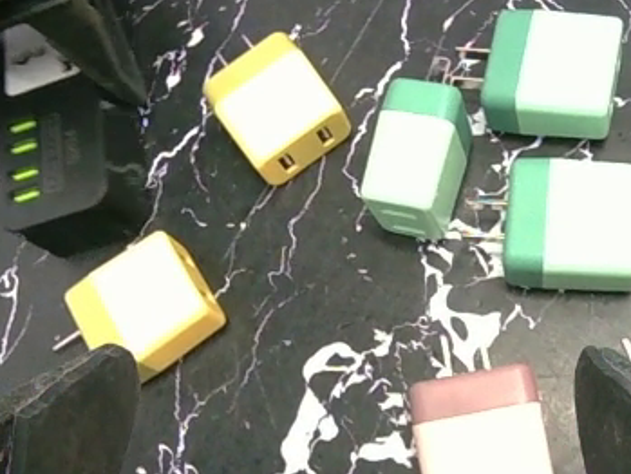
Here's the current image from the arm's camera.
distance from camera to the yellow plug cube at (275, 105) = 29.7 cm
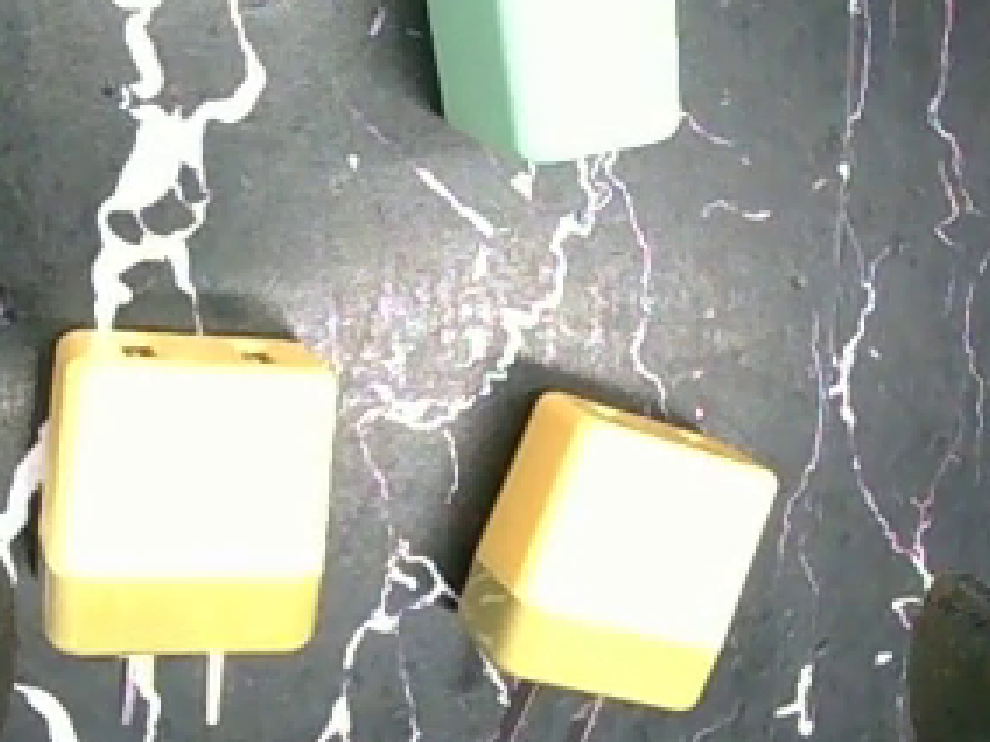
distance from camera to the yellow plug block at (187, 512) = 22.2 cm
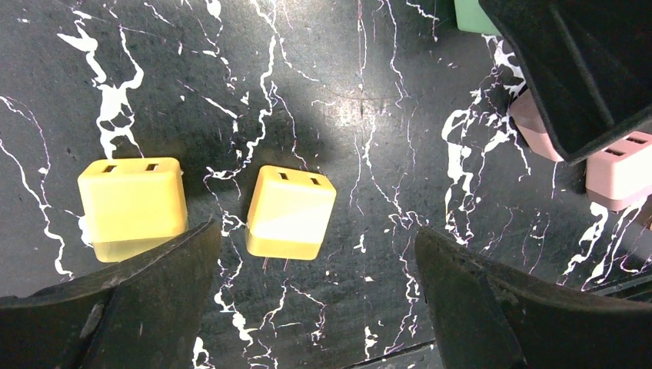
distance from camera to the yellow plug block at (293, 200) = 17.1 cm
